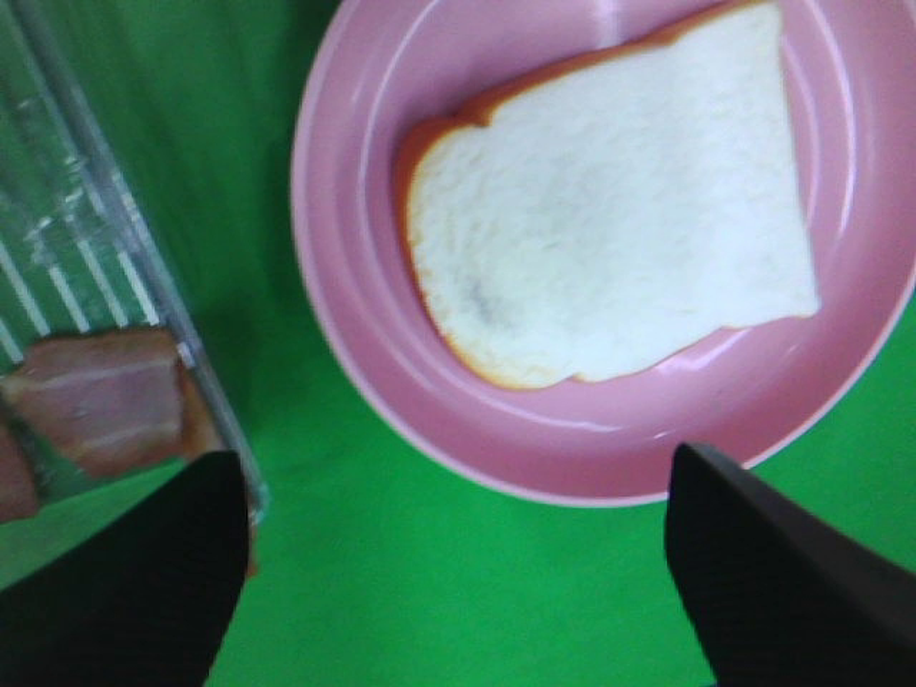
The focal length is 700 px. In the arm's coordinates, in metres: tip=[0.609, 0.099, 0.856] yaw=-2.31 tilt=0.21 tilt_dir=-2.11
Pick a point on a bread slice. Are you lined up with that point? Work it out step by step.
Bread slice: pixel (616, 244)
Where the gripper would land: (378, 301)
Error right in the picture ~ 0.074 m
Error up in the picture ~ 0.019 m
Picture right, in the arm's axes = (cos(yaw), sin(yaw)) = (cos(-2.31), sin(-2.31)) = (-0.674, -0.739)
Picture up, in the arm's axes = (-sin(yaw), cos(yaw)) = (0.739, -0.674)
Move = error right * picture right + error up * picture up = 0.074 * (-0.674, -0.739) + 0.019 * (0.739, -0.674) = (-0.036, -0.067) m
Target = tip + move = (0.609, 0.099) + (-0.036, -0.067) = (0.573, 0.032) m
Length of the move = sqrt((-0.036)**2 + (-0.067)**2) = 0.076 m
Lined up (within 0.02 m)? 0.076 >= 0.02, so no
